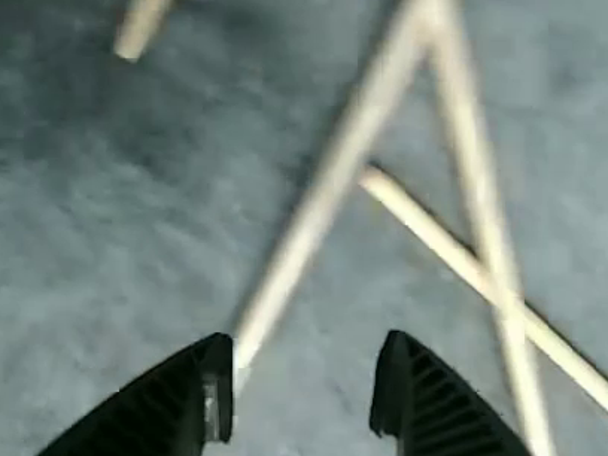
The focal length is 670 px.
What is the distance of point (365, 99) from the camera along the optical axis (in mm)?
162

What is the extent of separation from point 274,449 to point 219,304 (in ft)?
0.139

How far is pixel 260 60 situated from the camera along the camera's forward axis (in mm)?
155

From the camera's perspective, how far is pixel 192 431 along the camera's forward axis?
0.105m

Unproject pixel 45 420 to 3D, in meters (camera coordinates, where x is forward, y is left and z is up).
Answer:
(0.162, 0.063, -0.047)

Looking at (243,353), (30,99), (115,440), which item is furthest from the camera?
(243,353)

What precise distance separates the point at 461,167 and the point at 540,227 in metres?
0.028

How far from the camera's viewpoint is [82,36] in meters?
0.147

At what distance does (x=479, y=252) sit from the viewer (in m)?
0.175

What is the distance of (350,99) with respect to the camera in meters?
0.161

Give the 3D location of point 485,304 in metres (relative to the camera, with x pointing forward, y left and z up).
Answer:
(0.179, -0.047, -0.020)

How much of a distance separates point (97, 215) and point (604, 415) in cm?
14.8

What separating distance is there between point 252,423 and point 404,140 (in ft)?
0.267

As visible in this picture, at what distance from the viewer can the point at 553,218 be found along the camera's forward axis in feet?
0.583

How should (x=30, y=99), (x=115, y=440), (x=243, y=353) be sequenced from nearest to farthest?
(x=115, y=440)
(x=30, y=99)
(x=243, y=353)

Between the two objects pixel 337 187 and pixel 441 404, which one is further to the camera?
pixel 337 187

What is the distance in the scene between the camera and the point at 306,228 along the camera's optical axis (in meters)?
0.165

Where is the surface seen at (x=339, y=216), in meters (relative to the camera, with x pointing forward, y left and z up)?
(0.166, -0.009, 0.003)

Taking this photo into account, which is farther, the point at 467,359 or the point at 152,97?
the point at 467,359

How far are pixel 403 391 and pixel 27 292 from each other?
0.093 m

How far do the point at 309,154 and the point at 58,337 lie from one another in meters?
0.074

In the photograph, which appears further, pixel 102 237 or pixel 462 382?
pixel 102 237

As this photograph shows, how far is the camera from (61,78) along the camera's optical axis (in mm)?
148
